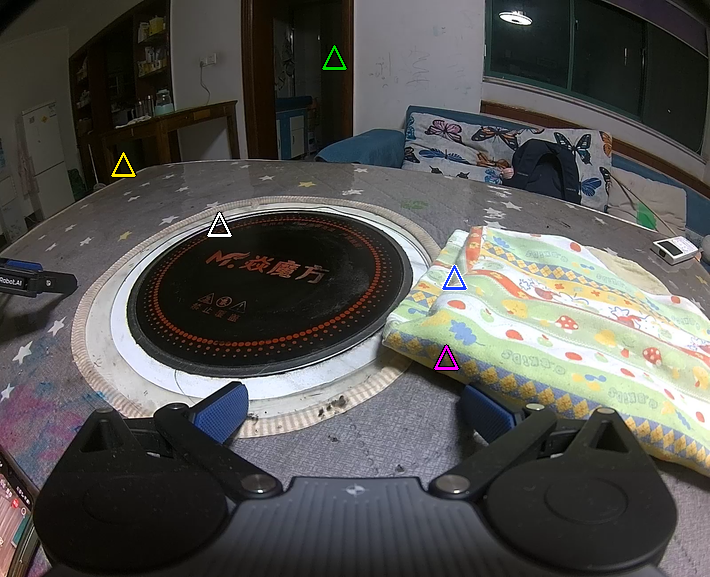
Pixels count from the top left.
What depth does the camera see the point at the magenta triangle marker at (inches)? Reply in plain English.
The estimated depth of the point at the magenta triangle marker from the camera is 5.1in.
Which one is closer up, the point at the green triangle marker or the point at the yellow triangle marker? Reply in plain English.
Looking at the point at the green triangle marker and the point at the yellow triangle marker, what sits nearer the lens is the point at the yellow triangle marker.
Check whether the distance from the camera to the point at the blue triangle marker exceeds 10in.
no
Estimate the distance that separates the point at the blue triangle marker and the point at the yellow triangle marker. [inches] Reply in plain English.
The direct distance between the point at the blue triangle marker and the point at the yellow triangle marker works out to 131.1in.
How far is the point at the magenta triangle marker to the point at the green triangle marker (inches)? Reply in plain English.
The point at the magenta triangle marker and the point at the green triangle marker are 152.6in apart.
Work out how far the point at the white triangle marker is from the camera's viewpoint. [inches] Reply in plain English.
Looking through the camera, the point at the white triangle marker is about 11.1in away.
